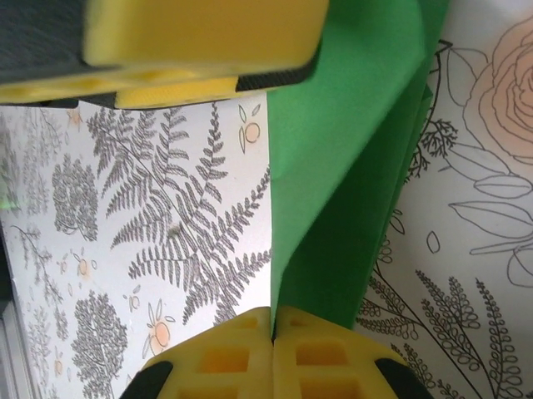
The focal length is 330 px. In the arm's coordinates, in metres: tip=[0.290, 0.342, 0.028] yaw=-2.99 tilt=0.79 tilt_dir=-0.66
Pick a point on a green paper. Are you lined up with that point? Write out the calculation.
Green paper: at (345, 126)
Going straight down, the gripper lands at: (301, 311)
Offset right in the image ≈ 0.022 m
Offset up in the image ≈ 0.055 m
Image right, in the arm's axes = (cos(yaw), sin(yaw)) = (cos(-2.99), sin(-2.99)) = (-0.989, -0.151)
Image up, in the arm's axes = (-sin(yaw), cos(yaw)) = (0.151, -0.989)
Move = offset right × image right + offset up × image up = 0.022 × (-0.989, -0.151) + 0.055 × (0.151, -0.989) = (-0.013, -0.058) m
New position = tip + move = (0.290, 0.342) + (-0.013, -0.058) = (0.277, 0.284) m
Distance to move = √((-0.013)² + (-0.058)²) = 0.059 m
Lined up (within 0.02 m)? 0.059 ≥ 0.02, so no
